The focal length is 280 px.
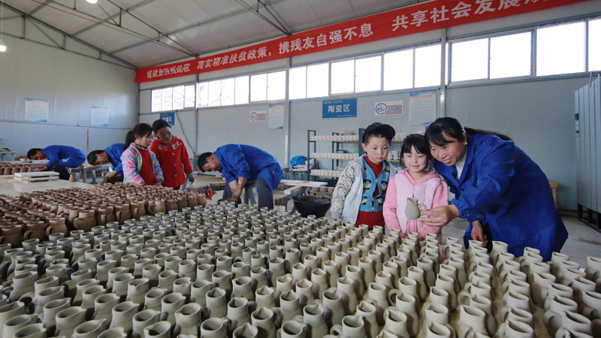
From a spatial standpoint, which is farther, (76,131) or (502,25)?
(76,131)

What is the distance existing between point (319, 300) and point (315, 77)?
22.2 ft

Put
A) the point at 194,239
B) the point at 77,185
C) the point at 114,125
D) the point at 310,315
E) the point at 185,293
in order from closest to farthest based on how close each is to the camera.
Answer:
the point at 310,315, the point at 185,293, the point at 194,239, the point at 77,185, the point at 114,125

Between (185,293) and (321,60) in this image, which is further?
(321,60)

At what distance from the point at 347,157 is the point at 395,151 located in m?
1.08

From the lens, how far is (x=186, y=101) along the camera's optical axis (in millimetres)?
9414

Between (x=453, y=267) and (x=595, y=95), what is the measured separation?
4.51 m

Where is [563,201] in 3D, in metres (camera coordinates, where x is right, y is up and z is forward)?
(4.30, -0.54, 4.62)

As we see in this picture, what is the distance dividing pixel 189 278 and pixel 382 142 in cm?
137

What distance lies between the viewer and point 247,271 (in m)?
0.81

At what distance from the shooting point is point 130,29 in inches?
313

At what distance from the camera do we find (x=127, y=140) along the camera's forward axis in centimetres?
287

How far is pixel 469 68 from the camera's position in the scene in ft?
17.0

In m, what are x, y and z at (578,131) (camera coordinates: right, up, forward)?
(4.09, 0.56, 4.14)

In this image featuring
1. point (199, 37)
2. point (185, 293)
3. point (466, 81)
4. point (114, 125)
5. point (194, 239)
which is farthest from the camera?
point (114, 125)

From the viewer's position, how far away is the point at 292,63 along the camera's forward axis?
7.16m

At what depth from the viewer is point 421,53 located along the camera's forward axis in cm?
560

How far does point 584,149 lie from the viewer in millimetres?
3994

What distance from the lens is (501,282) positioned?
0.87 metres

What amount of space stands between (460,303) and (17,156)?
11284mm

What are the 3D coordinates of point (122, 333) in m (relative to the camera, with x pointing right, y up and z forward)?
(-0.34, -0.32, 0.54)

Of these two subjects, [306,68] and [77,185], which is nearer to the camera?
[77,185]

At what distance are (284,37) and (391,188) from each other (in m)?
6.27
